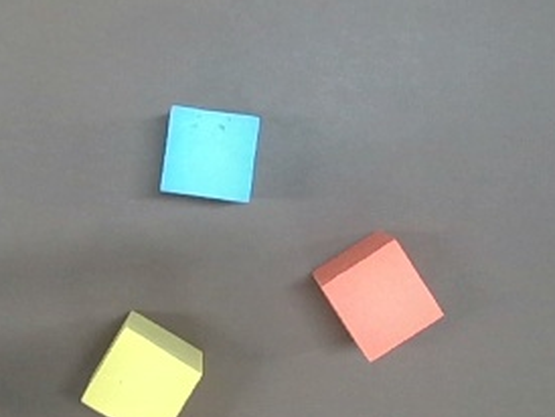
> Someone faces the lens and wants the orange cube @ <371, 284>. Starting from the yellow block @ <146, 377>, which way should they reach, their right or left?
left
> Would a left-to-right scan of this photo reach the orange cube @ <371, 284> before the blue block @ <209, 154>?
no
